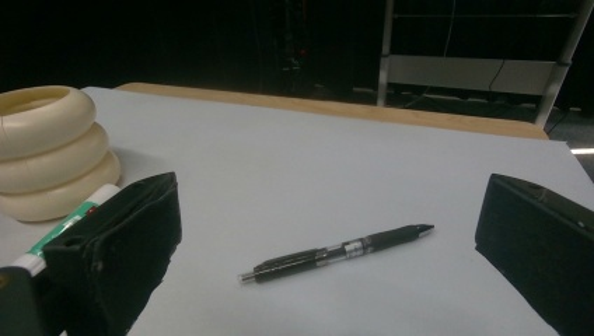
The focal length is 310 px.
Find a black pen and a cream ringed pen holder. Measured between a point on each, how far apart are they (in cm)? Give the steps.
Black pen: at (300, 262), depth ~ 21.0 cm
Cream ringed pen holder: at (58, 160), depth ~ 25.2 cm
Offset in the image plane ~ 21.4 cm
Depth offset = 25.2 - 21.0 = 4.2 cm
Distance = sqrt(offset in the image plane**2 + depth offset**2) = sqrt(21.4**2 + 4.2**2) = 21.8 cm
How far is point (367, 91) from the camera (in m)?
1.904
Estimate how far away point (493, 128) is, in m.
0.407
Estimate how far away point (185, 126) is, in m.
0.429
